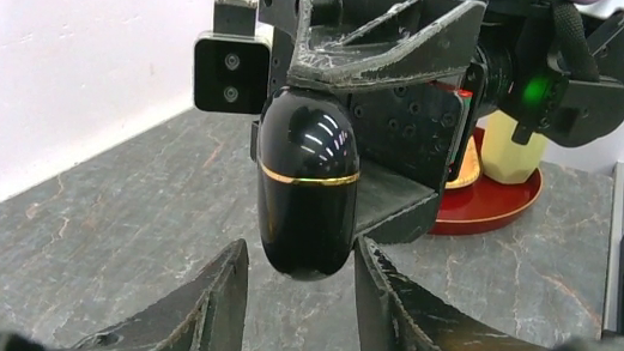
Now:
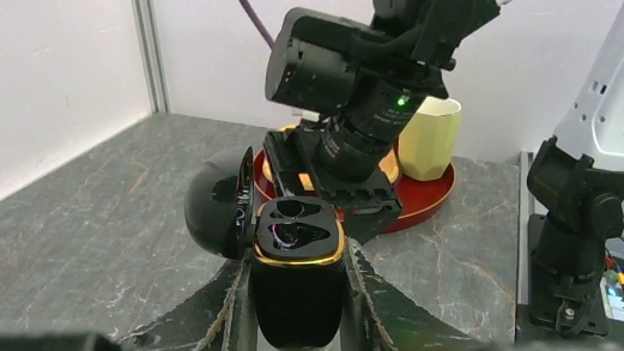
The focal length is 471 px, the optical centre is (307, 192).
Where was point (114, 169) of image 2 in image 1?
[190, 141]
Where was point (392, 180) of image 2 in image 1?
[471, 180]
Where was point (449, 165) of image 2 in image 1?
[536, 170]
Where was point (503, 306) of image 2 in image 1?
[587, 329]
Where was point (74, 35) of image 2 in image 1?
[164, 5]
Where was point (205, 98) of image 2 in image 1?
hidden
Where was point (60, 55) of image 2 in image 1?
[149, 25]
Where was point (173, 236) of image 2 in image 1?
[243, 214]
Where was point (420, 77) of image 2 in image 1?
moved
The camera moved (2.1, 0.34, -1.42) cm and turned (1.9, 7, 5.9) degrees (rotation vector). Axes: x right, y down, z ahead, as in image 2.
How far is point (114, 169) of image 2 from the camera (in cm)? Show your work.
Same point in image 1: (190, 141)
Lens distortion: small
Corrected for the turn = (190, 141) rotated by (-1.9, -7, -5.9) degrees = (123, 171)
Disparity in x = 123 - 114 = 9 px, too small to triangulate
Depth ≈ 76.0 cm
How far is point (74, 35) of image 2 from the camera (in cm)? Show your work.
Same point in image 1: (164, 5)
Lens distortion: small
Corrected for the turn = (164, 5) rotated by (-1.9, -7, -5.9) degrees = (82, 33)
Disparity in x = 82 - 74 = 8 px, too small to triangulate
Depth ≈ 79.3 cm
